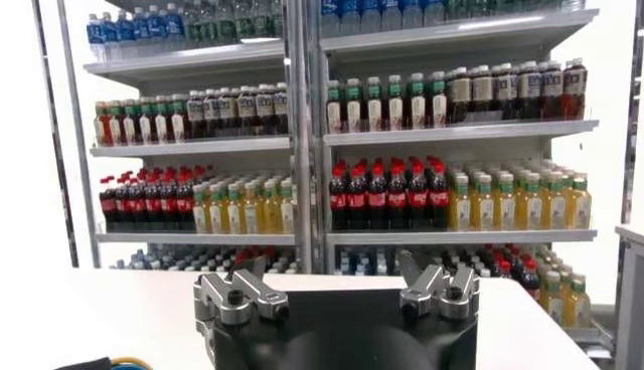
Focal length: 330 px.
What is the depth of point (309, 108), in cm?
109.3
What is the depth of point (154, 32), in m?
1.303
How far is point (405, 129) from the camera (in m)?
1.183
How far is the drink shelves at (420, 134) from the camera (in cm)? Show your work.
True size ≈ 85.9 cm
Opposite edges: (324, 138), (595, 127)
Apparent size = √((595 − 324)² + (138 − 127)²) = 271 px
Distance from the camera = focal length × true size ÷ apparent size = 330 × 85.9 ÷ 271 = 104.6 cm
